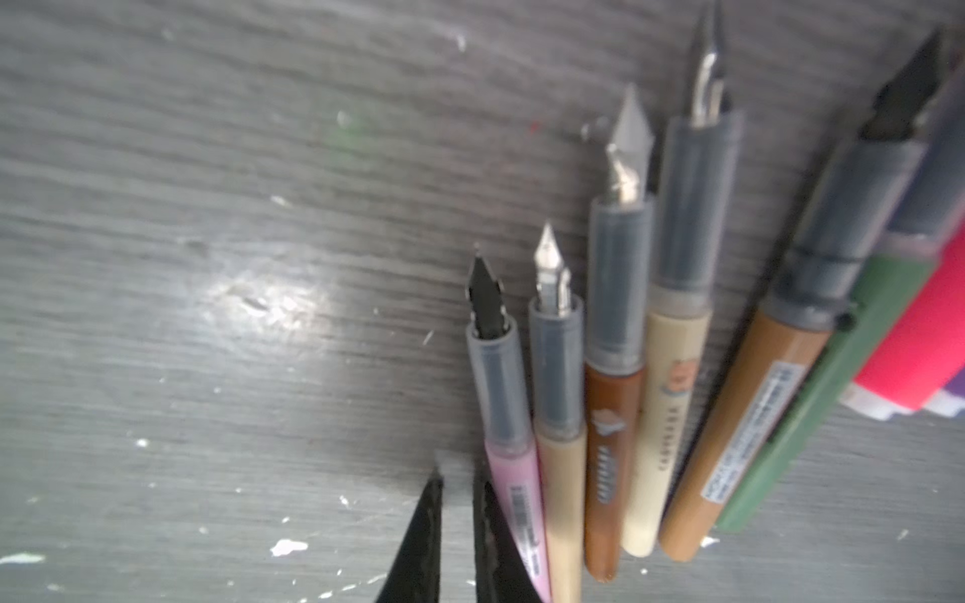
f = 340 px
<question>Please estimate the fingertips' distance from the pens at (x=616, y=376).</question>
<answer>approx. 0.056 m</answer>
